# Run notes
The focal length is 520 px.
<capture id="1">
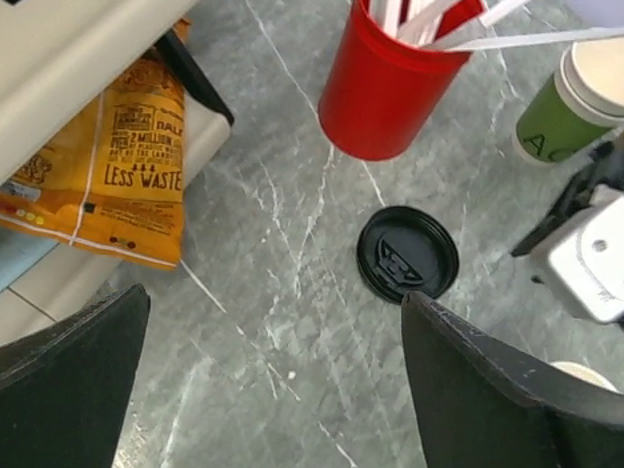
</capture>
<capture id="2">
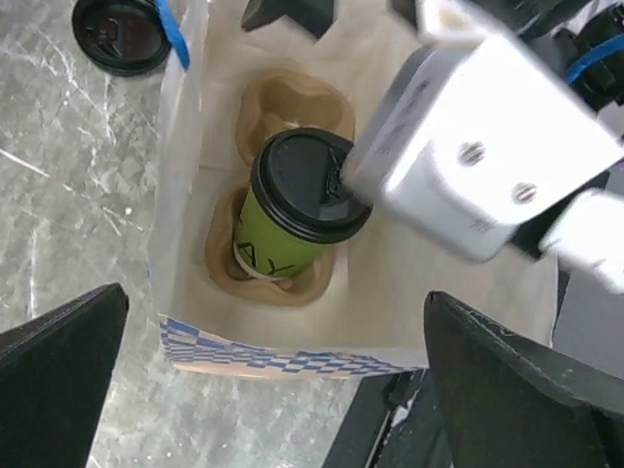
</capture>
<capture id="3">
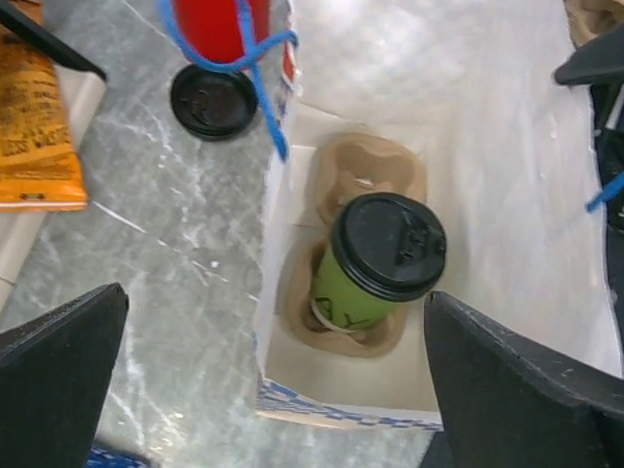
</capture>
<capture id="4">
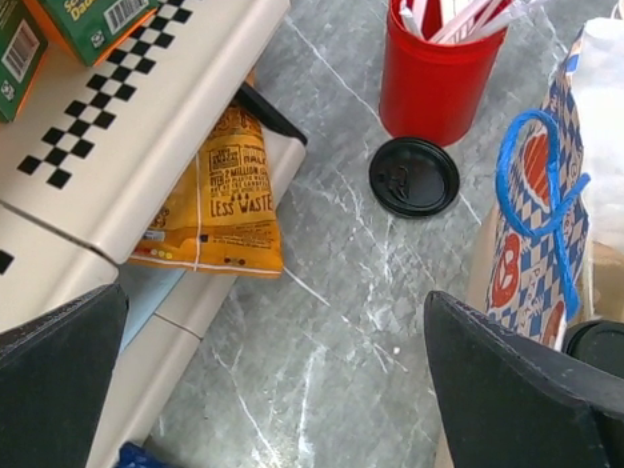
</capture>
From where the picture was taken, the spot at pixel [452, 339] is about 123 mm away.
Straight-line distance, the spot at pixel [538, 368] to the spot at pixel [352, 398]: 408 mm.
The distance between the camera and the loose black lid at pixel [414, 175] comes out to 547 mm.
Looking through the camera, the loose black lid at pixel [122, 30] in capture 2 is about 492 mm away.
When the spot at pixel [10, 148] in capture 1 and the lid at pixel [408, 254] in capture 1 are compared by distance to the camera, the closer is the spot at pixel [10, 148] in capture 1.
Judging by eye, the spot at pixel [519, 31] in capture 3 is 342 mm from the camera.
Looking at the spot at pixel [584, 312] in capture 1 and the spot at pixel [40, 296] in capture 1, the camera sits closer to the spot at pixel [584, 312] in capture 1.
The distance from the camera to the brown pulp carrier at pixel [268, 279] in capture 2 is 428 mm.
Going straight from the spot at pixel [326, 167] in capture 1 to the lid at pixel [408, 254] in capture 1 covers 119 mm.
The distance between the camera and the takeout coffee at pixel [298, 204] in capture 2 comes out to 339 mm.
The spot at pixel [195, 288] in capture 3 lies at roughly 497 mm from the camera.
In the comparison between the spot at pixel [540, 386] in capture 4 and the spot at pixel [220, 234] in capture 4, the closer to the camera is the spot at pixel [540, 386] in capture 4.
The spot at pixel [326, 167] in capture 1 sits 517 mm from the camera.
